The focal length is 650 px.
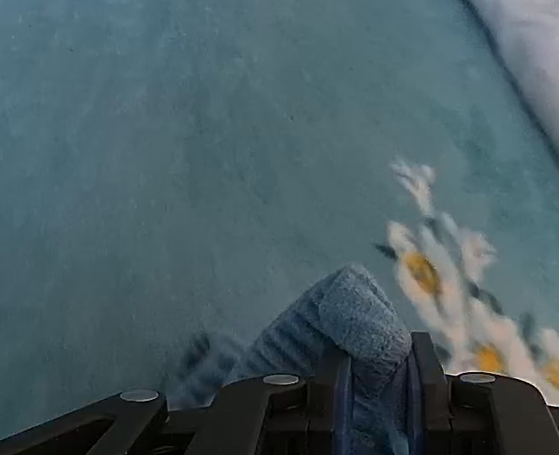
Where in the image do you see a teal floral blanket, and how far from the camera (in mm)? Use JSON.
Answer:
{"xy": [40, 94], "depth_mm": 191}

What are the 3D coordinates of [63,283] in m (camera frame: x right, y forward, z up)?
(-0.063, 0.180, -0.016)

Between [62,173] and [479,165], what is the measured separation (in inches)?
10.25

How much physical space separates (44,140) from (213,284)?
74 millimetres

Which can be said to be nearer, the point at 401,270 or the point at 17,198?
the point at 17,198

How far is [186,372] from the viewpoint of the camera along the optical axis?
0.199 meters

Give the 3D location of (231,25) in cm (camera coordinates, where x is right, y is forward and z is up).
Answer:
(-2.2, 26.2, 8.4)

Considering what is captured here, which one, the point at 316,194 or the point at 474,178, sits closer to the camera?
the point at 316,194

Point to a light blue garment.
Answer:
[363, 315]

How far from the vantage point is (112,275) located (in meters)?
0.192

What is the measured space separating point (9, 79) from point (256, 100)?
0.106 meters

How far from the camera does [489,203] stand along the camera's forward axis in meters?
0.367

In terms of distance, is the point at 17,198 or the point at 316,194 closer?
the point at 17,198

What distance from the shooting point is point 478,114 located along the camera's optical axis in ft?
1.282

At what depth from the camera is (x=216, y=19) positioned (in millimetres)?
256

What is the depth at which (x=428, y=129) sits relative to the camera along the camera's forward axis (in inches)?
13.59

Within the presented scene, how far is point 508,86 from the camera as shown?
0.437 metres

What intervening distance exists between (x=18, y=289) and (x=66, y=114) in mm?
59

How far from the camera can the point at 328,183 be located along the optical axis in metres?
0.274
